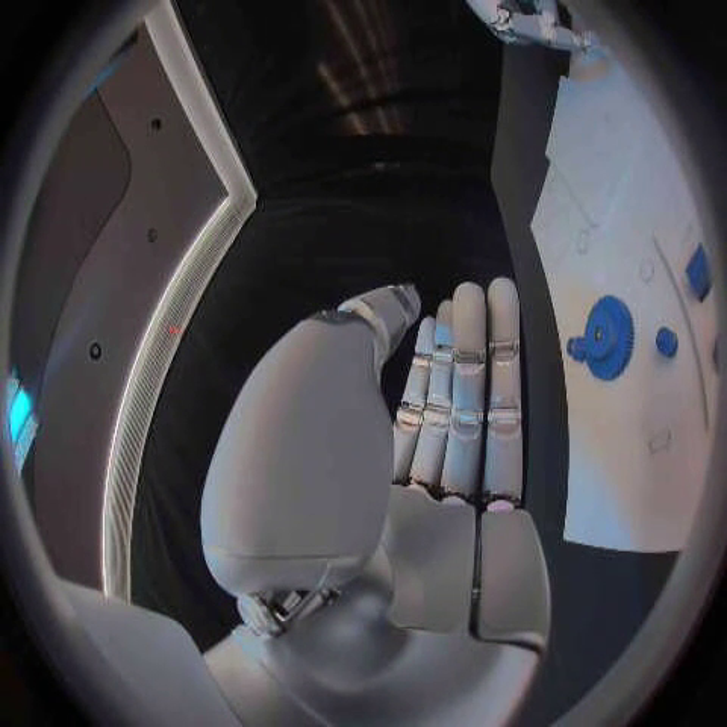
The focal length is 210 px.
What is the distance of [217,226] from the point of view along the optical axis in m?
1.235

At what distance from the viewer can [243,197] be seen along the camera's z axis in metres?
1.366

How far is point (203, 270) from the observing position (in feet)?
3.822

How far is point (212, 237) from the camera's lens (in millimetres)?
1212

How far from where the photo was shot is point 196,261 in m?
1.134
